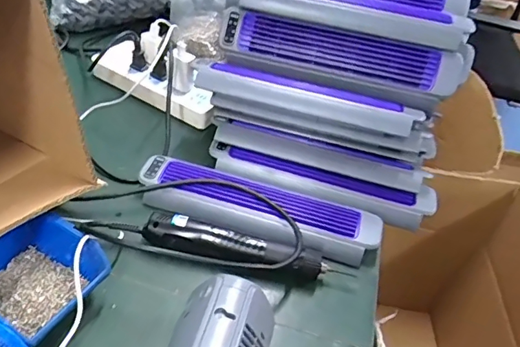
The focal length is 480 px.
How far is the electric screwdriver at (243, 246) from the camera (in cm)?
53.0
